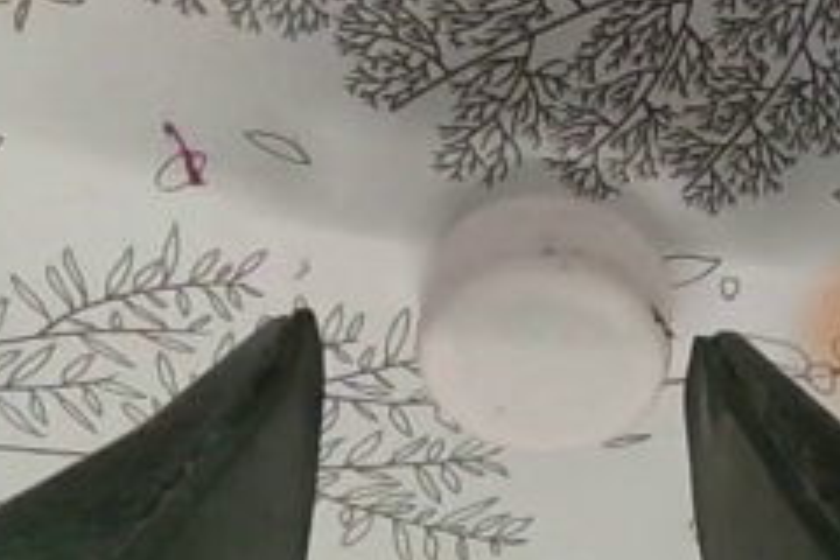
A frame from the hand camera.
In reality, the small white bottle cap at <547, 295> is 3 cm wide.
